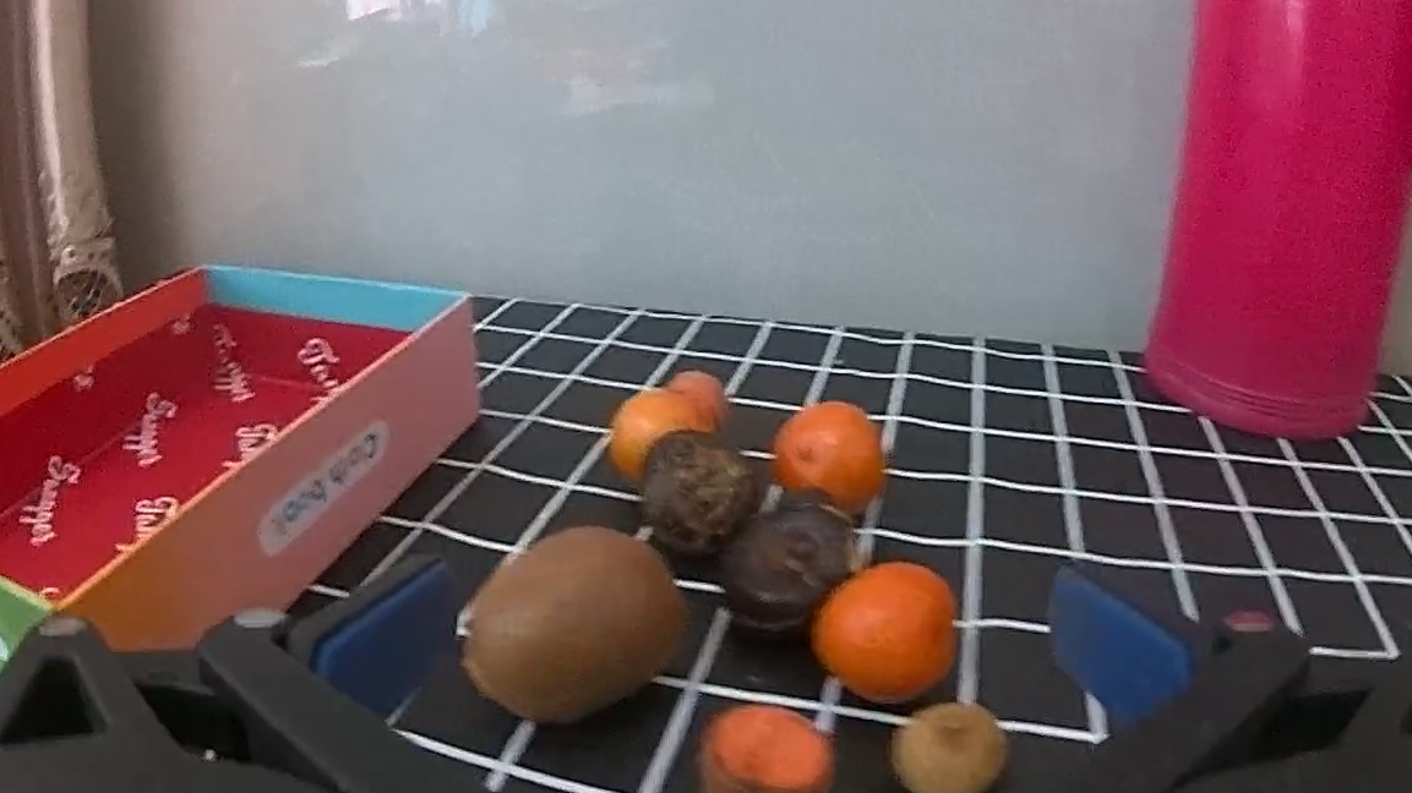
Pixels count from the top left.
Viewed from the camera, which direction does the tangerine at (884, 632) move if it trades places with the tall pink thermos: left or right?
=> Right.
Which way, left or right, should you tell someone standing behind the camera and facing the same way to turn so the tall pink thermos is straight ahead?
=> Right.
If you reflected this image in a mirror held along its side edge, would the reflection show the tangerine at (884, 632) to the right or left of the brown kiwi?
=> Left.
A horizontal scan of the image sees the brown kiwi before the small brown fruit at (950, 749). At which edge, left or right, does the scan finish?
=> Right.
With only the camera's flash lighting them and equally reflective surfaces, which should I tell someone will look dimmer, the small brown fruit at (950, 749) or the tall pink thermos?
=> The tall pink thermos.
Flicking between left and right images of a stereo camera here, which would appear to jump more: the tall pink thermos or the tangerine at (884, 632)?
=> The tangerine.
